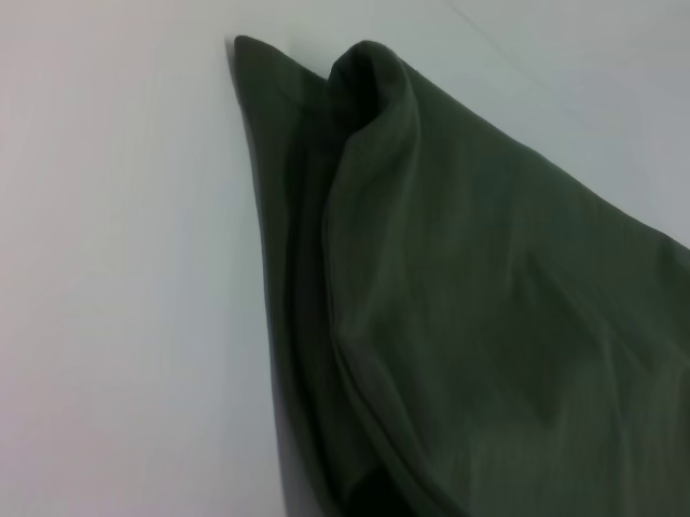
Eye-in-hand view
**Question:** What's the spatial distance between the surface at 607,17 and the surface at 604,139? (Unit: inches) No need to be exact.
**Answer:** Approximately 8 inches

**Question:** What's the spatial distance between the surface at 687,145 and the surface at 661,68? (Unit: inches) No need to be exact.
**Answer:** Approximately 4 inches

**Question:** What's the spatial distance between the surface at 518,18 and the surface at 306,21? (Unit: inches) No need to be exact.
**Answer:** Approximately 9 inches

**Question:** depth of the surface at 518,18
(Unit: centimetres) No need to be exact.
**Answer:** Approximately 47 centimetres

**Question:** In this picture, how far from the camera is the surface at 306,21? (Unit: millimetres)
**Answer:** Approximately 285 millimetres

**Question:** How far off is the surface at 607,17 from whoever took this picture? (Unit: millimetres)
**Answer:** Approximately 647 millimetres

